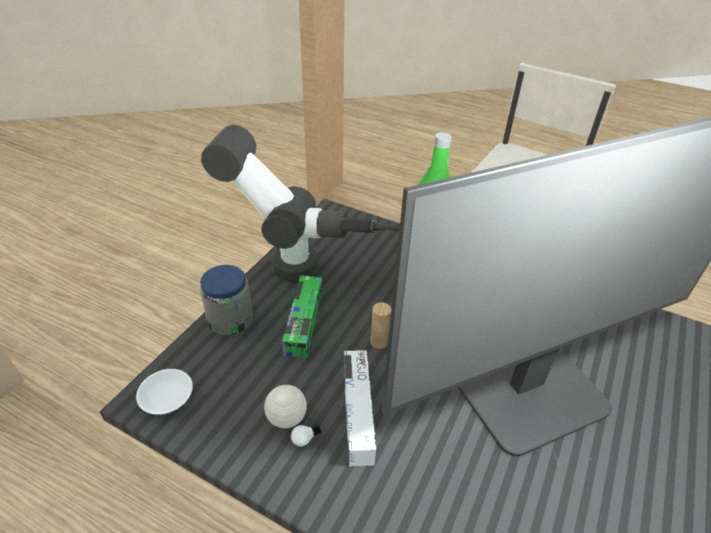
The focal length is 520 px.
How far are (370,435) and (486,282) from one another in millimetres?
314

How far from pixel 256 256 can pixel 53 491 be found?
4.270ft

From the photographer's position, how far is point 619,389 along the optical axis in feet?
3.001

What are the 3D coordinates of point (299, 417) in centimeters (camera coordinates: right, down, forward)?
(-8.7, 23.5, 81.5)

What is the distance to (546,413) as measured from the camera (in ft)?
2.831

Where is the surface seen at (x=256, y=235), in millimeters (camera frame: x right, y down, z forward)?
(-520, -161, 2747)

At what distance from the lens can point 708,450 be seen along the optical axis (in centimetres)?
83.0

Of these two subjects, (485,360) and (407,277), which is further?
(485,360)

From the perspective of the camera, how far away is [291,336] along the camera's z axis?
937 mm

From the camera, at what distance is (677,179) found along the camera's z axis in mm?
659

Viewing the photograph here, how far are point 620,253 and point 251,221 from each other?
2.328m

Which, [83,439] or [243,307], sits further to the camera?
[83,439]

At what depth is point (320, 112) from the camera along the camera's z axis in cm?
266.2

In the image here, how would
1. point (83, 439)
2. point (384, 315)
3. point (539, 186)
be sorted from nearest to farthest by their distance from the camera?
point (539, 186), point (384, 315), point (83, 439)

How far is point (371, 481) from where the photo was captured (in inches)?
30.65

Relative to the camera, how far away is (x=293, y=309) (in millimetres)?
987

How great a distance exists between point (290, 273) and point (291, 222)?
12.8 cm
